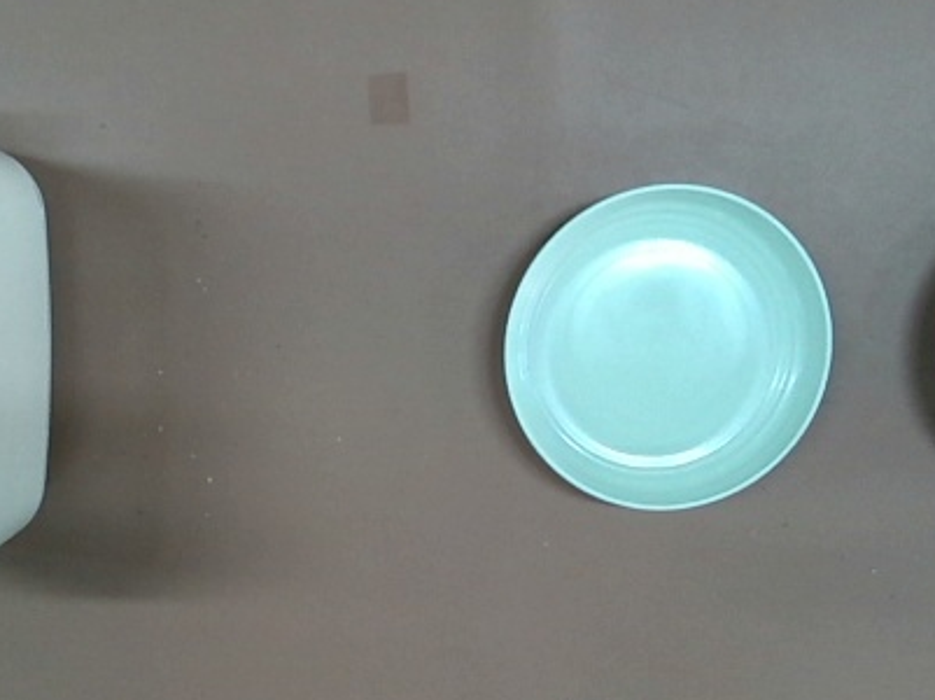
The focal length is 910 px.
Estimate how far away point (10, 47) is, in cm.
55.2
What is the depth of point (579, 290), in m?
0.56
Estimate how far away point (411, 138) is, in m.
0.56
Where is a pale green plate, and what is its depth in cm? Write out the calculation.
Position in the image: (668, 334)
Edge pixels: (507, 346), (831, 346)
Size in the image = 831 - 507 = 324 px
Real size ~ 19.8 cm
Distance from the camera = focal length * real size / size in the image = 910 * 19.8 / 324 = 55.6 cm
